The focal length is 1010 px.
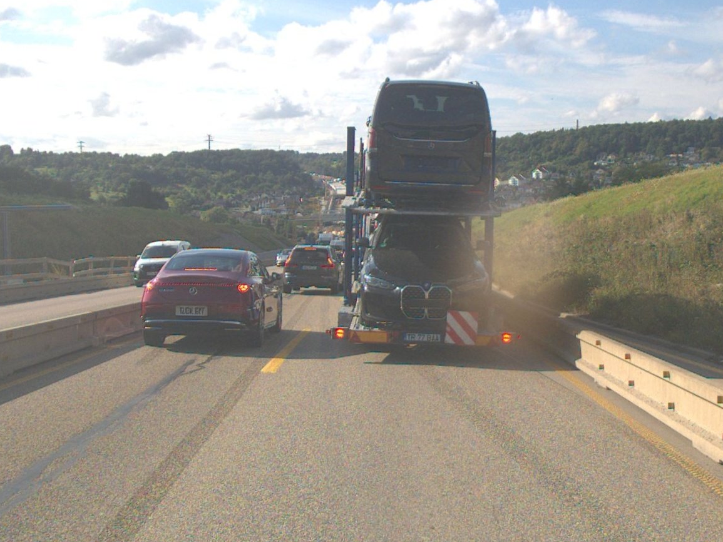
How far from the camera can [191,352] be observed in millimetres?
14694

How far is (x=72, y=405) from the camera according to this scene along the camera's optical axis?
389 inches

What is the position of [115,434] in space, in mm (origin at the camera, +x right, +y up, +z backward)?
(-1987, -1259, -8280)

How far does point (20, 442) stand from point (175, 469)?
5.43 feet

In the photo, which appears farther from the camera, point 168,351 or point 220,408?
point 168,351

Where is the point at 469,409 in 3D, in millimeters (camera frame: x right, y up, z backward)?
(1040, -1276, -9740)

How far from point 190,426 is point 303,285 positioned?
83.3ft

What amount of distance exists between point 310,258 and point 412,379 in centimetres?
2197

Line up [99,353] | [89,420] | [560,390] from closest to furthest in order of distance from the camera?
[89,420]
[560,390]
[99,353]

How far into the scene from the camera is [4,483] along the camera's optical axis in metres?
6.70

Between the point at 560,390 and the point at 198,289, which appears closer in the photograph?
the point at 560,390

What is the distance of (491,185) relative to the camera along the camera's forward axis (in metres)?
17.0

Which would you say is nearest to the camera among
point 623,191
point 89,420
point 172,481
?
point 172,481

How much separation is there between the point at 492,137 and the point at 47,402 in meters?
9.27

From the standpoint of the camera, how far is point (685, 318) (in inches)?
670

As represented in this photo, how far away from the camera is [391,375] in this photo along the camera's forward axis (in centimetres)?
1241

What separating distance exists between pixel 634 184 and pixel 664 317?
56761 millimetres

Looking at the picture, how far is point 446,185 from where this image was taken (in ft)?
46.3

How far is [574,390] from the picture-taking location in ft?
36.4

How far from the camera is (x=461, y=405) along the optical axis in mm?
9997

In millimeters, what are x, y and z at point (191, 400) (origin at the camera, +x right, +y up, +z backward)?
(-1687, -1235, -10168)

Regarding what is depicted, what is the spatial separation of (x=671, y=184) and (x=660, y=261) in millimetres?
33341

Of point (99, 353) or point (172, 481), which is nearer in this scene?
point (172, 481)
